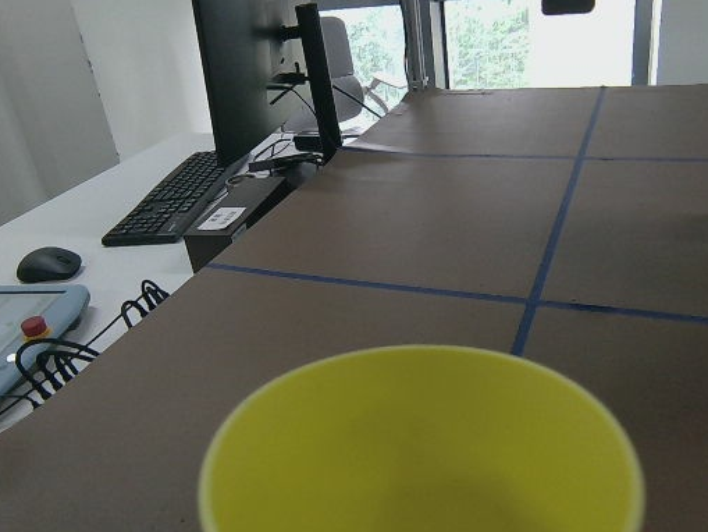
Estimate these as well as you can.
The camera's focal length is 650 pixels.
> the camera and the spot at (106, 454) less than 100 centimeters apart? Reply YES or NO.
YES
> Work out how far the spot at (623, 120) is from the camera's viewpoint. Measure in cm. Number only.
106
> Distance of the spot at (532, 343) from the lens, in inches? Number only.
23
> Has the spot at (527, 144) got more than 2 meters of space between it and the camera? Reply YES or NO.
NO
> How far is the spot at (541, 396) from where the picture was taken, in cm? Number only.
14
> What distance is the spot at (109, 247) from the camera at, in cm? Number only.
113
